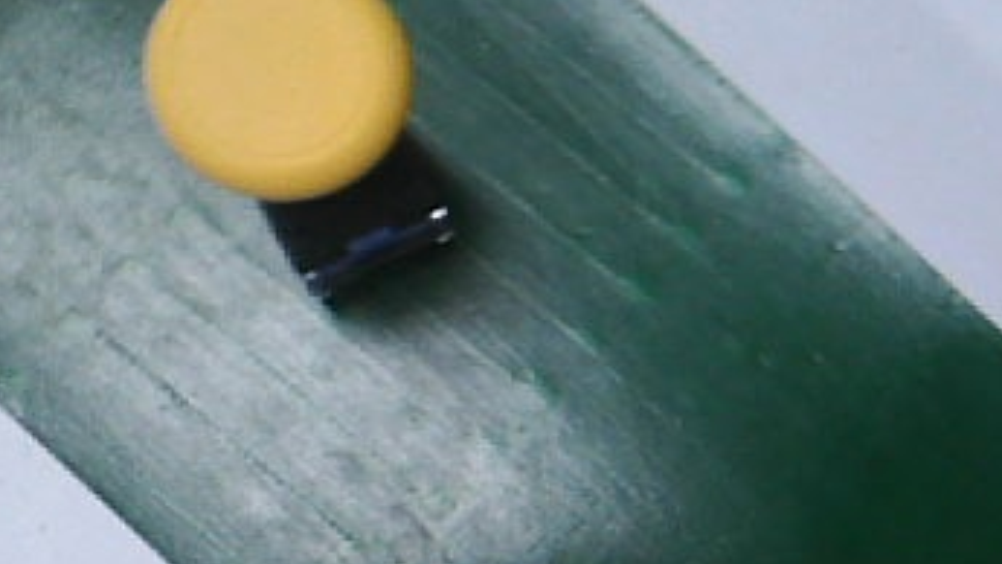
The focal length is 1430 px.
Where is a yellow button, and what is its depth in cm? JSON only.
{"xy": [277, 53], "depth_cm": 19.0}
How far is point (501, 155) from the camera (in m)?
0.285
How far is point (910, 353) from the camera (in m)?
0.288
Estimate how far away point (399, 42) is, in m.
0.196
